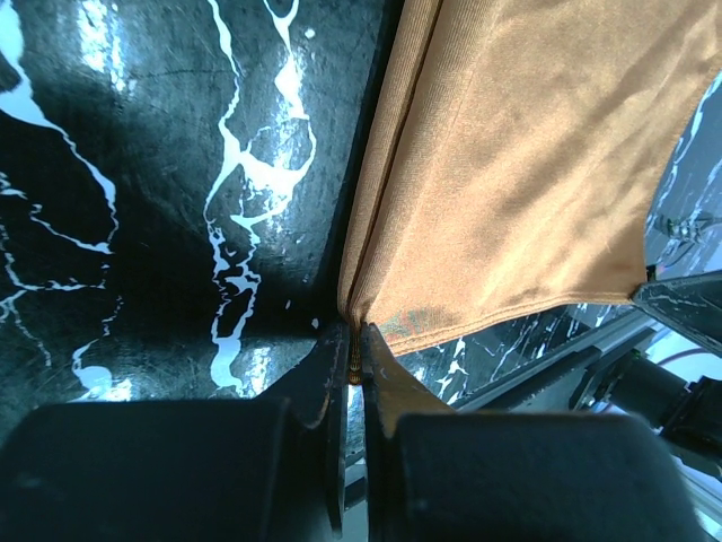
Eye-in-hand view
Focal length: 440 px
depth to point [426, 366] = 20.8 cm
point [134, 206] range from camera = 9.1 cm
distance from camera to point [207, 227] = 10.4 cm
